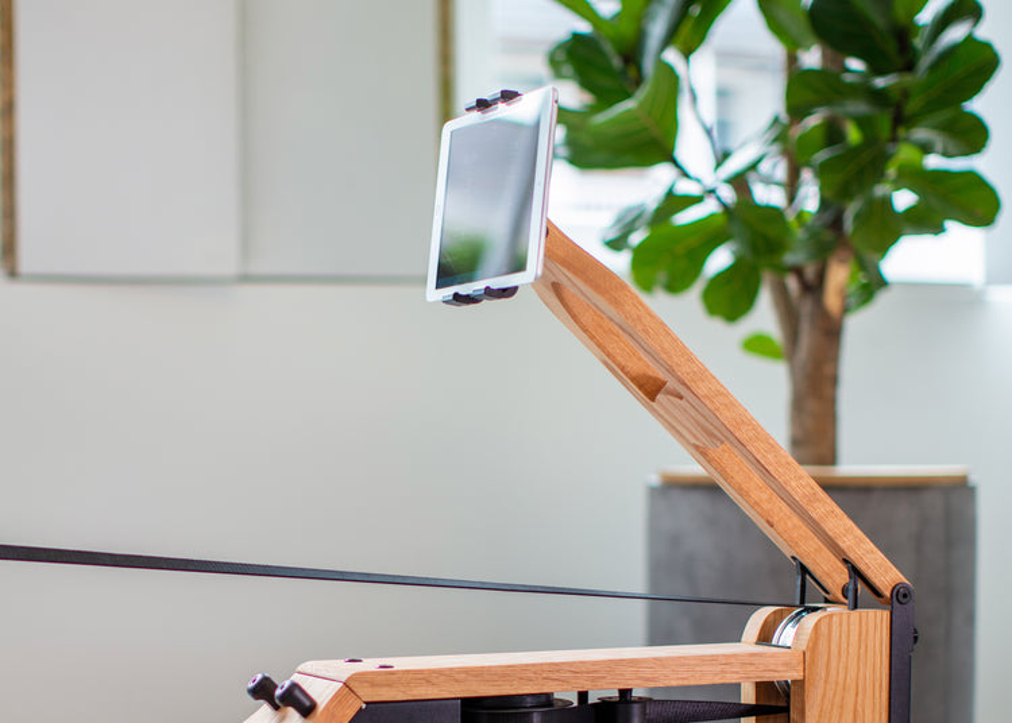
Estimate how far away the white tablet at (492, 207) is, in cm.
295.9
